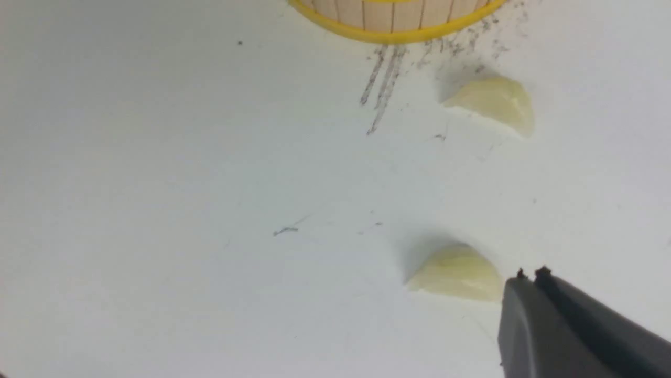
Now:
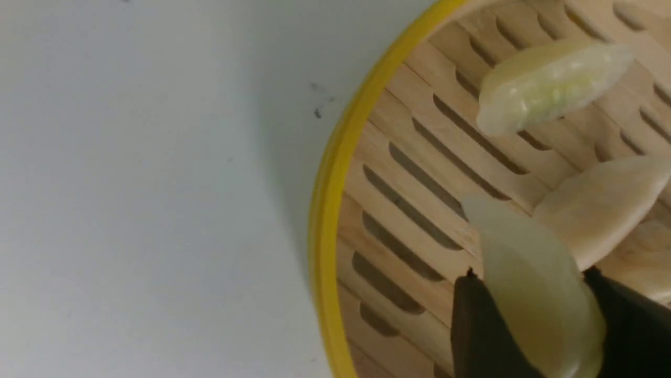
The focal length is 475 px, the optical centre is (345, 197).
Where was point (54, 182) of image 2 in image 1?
out of view
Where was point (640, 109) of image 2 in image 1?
out of view
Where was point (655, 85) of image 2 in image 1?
out of view
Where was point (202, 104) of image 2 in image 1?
out of view
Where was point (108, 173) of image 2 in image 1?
out of view
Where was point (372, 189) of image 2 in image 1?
out of view
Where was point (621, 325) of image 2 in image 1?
on the gripper
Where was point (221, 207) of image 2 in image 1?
out of view
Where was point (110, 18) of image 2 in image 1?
out of view
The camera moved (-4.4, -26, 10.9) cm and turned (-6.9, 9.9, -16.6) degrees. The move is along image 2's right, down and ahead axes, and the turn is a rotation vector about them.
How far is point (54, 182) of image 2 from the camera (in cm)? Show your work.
In image 1: out of view, so can't triangulate
Depth ≈ 19.6 cm
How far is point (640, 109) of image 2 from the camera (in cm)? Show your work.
In image 1: out of view, so can't triangulate
Depth ≈ 19.5 cm
